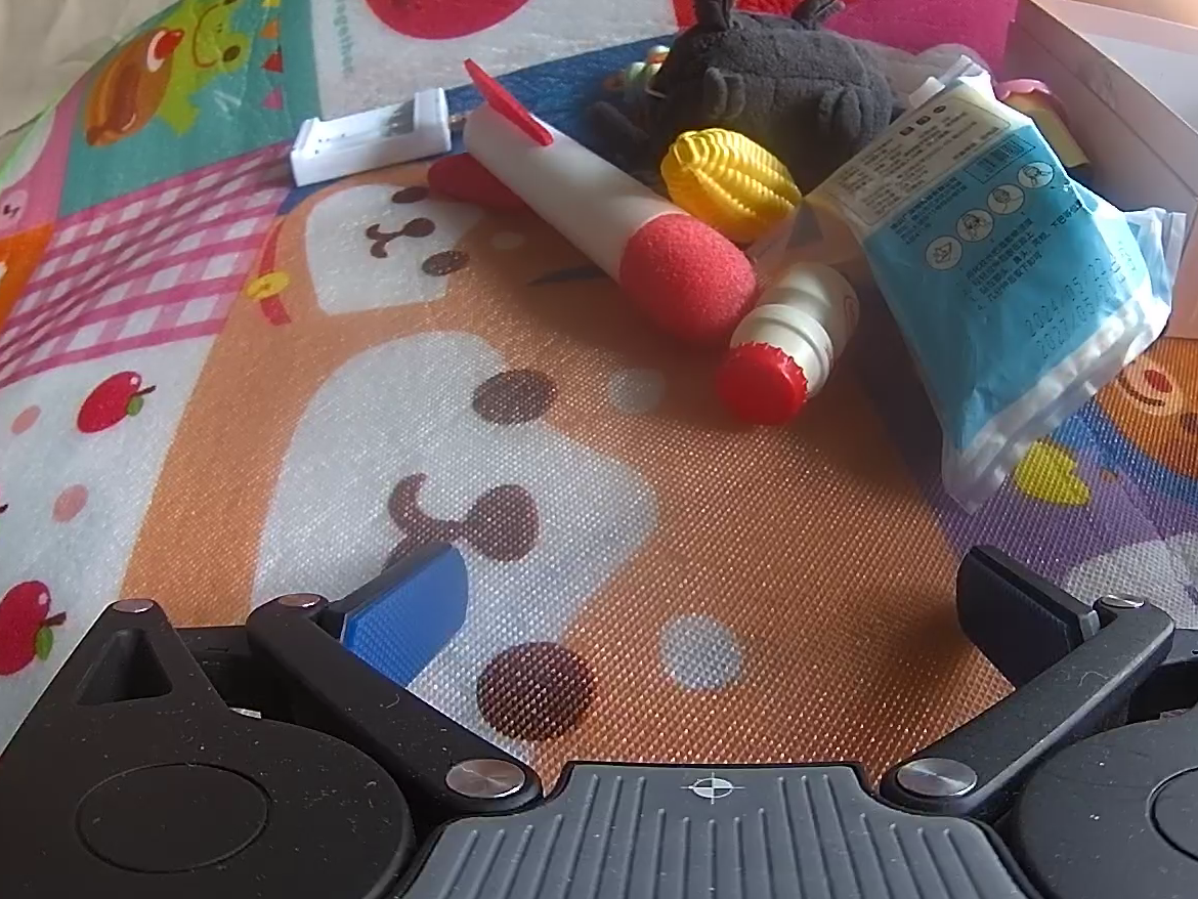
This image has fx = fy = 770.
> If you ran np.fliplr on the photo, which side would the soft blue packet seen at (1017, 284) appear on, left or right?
left
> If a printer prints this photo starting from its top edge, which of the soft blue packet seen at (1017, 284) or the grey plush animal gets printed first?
the grey plush animal
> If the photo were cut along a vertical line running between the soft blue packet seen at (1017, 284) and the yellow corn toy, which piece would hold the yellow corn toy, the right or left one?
left
